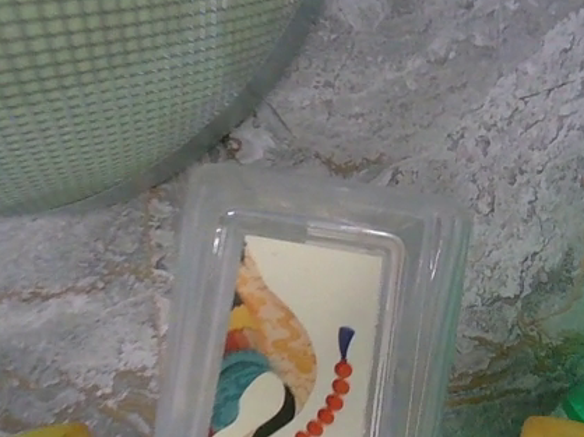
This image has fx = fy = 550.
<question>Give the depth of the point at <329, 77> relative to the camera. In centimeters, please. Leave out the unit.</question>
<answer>16.2</answer>
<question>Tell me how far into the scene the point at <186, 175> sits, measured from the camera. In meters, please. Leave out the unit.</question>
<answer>0.172</answer>
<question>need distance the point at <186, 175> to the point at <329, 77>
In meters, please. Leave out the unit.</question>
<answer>0.053</answer>
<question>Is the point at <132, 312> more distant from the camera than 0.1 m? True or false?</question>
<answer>True.</answer>
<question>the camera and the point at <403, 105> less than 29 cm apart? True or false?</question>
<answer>True.</answer>
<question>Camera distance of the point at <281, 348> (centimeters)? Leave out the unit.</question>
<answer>9.8</answer>
